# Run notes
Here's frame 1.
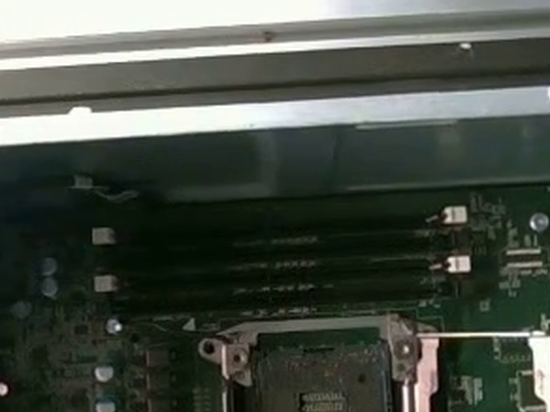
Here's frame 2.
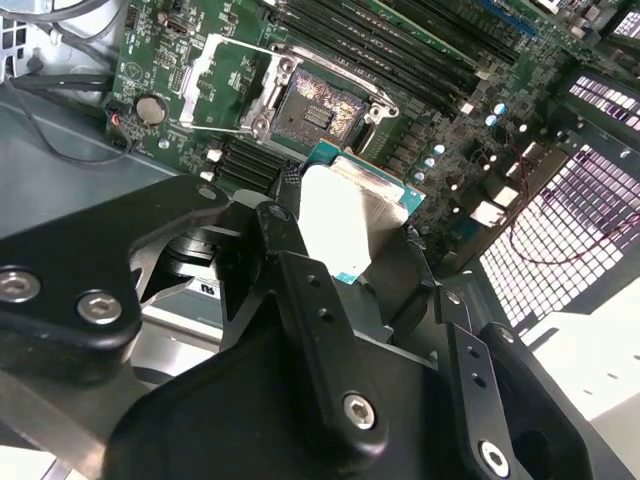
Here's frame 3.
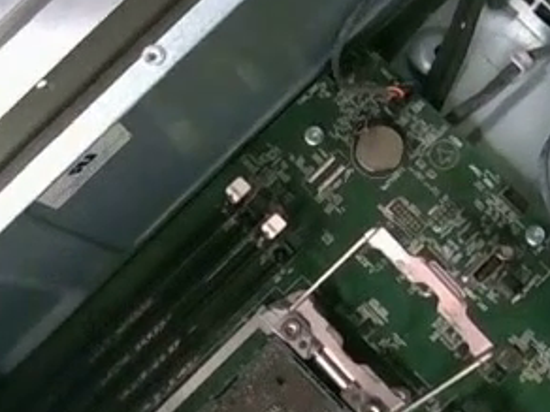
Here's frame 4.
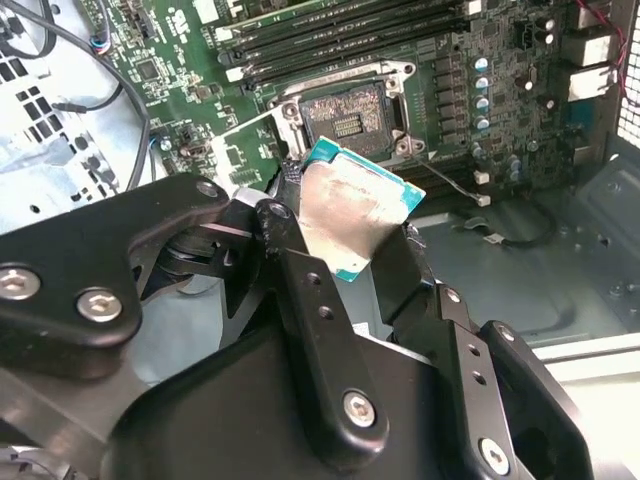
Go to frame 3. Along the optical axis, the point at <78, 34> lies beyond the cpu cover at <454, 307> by 4.8 cm.
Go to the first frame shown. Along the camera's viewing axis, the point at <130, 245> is 32.5 cm out.
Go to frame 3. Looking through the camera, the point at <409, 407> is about 29.6 cm away.
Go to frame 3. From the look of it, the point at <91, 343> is 30.8 cm from the camera.
